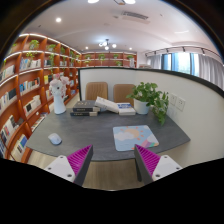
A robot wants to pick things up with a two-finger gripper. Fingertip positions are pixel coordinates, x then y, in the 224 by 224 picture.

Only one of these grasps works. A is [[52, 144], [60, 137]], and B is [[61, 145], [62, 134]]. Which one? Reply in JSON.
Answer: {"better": "A", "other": "slips"}

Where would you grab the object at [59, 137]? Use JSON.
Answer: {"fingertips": [[50, 143], [59, 136]]}

